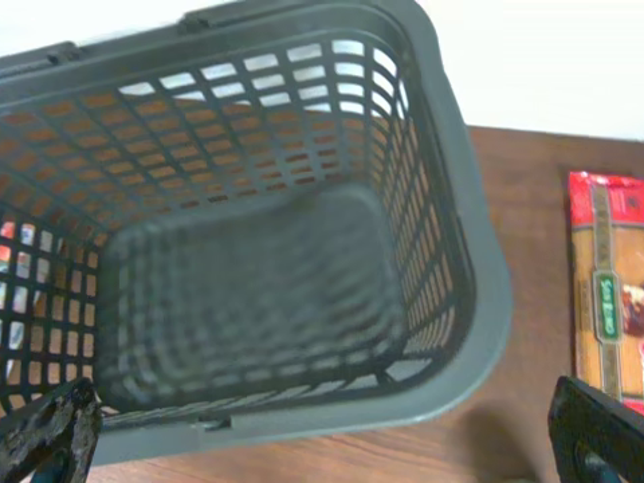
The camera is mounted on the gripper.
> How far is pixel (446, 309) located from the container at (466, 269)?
approx 2.0in
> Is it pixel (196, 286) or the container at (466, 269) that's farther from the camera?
Probably pixel (196, 286).
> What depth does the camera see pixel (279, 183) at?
Looks like 20.5in.
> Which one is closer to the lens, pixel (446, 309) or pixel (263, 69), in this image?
The closer one is pixel (446, 309).
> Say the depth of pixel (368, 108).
About 15.9in from the camera.
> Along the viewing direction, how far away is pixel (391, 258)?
19.6in or so.
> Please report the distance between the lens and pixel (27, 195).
The depth is 17.2in.
